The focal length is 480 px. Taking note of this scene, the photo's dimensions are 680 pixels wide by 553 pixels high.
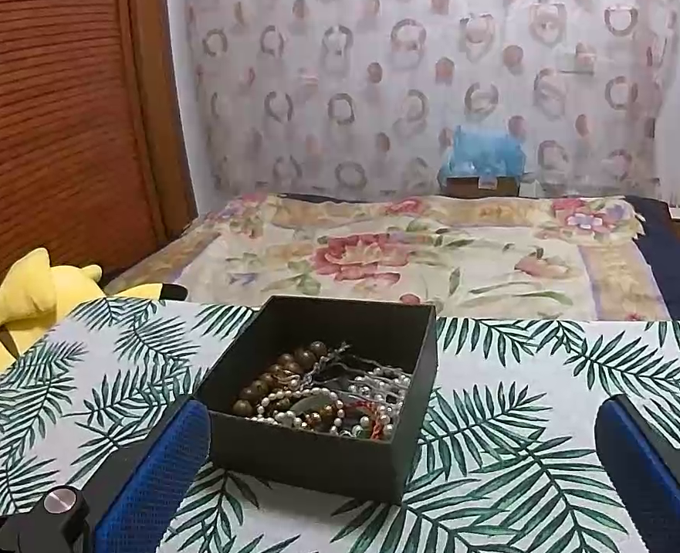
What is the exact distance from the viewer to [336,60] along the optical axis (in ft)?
6.630

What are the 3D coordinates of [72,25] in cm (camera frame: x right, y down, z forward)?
(-75.0, -66.4, 101.1)

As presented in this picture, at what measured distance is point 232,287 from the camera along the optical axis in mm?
1152

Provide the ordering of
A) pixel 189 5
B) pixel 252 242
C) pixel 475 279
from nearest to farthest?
1. pixel 475 279
2. pixel 252 242
3. pixel 189 5

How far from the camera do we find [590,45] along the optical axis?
5.412ft

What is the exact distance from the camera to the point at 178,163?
2379 mm

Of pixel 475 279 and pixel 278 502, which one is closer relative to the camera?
pixel 278 502

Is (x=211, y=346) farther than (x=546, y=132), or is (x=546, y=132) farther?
(x=546, y=132)

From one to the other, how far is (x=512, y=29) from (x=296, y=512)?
205.9cm

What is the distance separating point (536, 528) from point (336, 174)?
2.158 metres

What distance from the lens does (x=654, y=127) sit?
1.692 m

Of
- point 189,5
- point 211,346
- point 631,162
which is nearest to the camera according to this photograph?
point 211,346

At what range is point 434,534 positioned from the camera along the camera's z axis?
0.743 feet

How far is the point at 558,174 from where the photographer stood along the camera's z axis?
1939mm

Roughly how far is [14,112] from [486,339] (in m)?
1.132

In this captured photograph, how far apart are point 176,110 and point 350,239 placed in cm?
151.8

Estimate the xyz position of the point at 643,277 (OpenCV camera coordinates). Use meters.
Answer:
(0.696, 0.005, 0.938)

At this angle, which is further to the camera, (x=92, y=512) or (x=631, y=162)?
(x=631, y=162)

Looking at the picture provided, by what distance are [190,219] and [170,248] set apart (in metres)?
1.248

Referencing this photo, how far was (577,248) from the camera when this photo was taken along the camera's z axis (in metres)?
1.111

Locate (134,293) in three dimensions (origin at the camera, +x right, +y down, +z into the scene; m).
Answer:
(-0.389, 0.032, 0.840)

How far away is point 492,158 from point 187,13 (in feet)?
5.546

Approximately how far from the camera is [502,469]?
25.6cm
